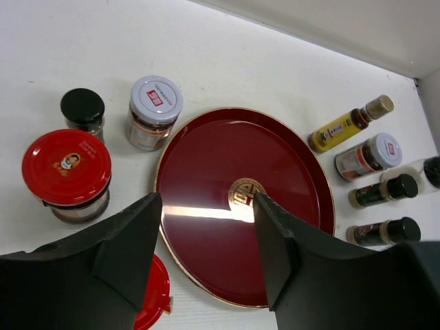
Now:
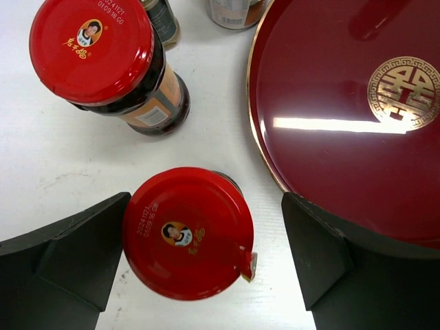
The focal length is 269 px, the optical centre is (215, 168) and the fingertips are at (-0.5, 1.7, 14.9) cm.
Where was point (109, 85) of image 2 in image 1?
[78, 194]
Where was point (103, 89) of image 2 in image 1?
[75, 196]
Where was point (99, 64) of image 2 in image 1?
[74, 181]
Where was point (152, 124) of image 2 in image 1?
[83, 215]
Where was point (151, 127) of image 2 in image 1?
[79, 218]
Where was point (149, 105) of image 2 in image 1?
[92, 204]
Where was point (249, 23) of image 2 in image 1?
[155, 148]
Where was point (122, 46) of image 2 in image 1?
[92, 171]
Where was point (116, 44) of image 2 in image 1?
[88, 170]
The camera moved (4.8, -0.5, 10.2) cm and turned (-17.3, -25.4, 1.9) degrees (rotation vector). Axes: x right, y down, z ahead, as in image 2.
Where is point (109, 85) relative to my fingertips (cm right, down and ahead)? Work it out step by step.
Same point in image 1: (78, 194)
Lens distortion: small
With the camera's turn undone = (78, 194) rotated by (17.3, 25.4, -1.9) degrees = (207, 114)
Disparity in x = 207 - 109 = 98 px
Pixels from centre = 207 - 215 = -8 px
Depth = (focal length * move right - pixels from centre * move ahead) / disparity = (269 * 4.8 - (-8) * 10.2) / 98 = (1291.2 - (-81.6)) / 98 = 1372.8 / 98 = 14.0 cm
Right of the camera = (x - centre x) * depth / focal length = (109 - 215) * 14.0 / 269 = -5.5 cm
Down from the camera = (y - centre y) * depth / focal length = (85 - 168) * 14.0 / 269 = -4.3 cm
From the fingertips = (right, down, depth) - fingertips = (-5.5, -4.3, 14.0) - (-0.5, 1.7, 14.9) = (-5.0, -6.0, -0.9) cm
Between the fingers? no
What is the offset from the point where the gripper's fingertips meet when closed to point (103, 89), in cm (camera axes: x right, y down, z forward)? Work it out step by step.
Same point in image 1: (75, 196)
Lens distortion: small
With the camera's turn undone = (75, 196) rotated by (17.3, 25.4, -1.9) degrees = (205, 116)
Disparity in x = 205 - 103 = 102 px
Pixels from centre = 205 - 215 = -10 px
Depth = (focal length * move right - pixels from centre * move ahead) / disparity = (269 * 4.8 - (-10) * 10.2) / 102 = (1291.2 - (-102)) / 102 = 1393.2 / 102 = 13.7 cm
Right of the camera = (x - centre x) * depth / focal length = (103 - 215) * 13.7 / 269 = -5.7 cm
Down from the camera = (y - centre y) * depth / focal length = (89 - 168) * 13.7 / 269 = -4.0 cm
From the fingertips = (right, down, depth) - fingertips = (-5.7, -4.0, 13.7) - (-0.5, 1.7, 14.9) = (-5.2, -5.7, -1.2) cm
Between the fingers? no
